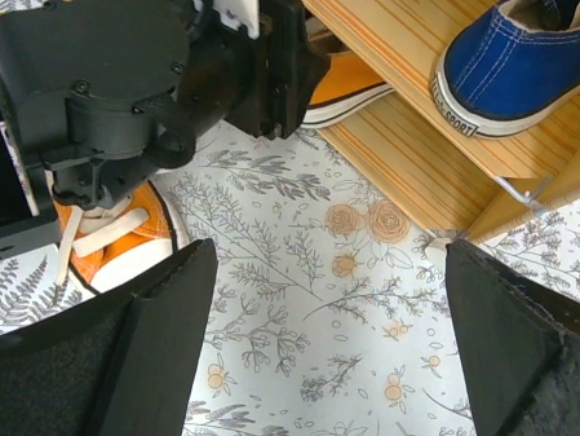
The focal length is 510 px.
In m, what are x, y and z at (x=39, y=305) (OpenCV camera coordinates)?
(-0.189, 0.066, 0.402)

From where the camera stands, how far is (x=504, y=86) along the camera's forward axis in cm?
24.9

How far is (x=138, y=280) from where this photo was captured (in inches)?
4.43

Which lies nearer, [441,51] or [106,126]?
[106,126]

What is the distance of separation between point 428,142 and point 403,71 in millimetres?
152

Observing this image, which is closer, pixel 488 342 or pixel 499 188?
pixel 488 342

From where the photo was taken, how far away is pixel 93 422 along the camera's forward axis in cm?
7.8

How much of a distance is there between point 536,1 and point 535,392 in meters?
0.256

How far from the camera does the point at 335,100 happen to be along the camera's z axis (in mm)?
385

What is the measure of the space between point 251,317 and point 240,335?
1.6 centimetres

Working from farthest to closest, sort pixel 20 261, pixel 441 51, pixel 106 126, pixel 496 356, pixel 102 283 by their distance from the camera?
pixel 20 261
pixel 102 283
pixel 441 51
pixel 106 126
pixel 496 356

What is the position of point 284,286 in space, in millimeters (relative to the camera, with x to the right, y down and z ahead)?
(-3, 55, 417)

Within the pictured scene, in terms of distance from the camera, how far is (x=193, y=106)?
274 millimetres

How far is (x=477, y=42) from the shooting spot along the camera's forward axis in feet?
0.802

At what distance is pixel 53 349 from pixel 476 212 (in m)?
0.399

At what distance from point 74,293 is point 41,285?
0.025m

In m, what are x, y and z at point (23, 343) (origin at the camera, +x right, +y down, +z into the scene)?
(-0.039, 0.018, 0.078)

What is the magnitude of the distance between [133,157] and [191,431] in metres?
0.230

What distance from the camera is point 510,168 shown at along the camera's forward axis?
11.17 inches

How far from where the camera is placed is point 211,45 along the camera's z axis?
27.8 cm

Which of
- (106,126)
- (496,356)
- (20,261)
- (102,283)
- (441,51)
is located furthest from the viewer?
(20,261)

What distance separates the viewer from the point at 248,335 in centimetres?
40.6

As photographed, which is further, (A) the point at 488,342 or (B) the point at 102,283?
(B) the point at 102,283
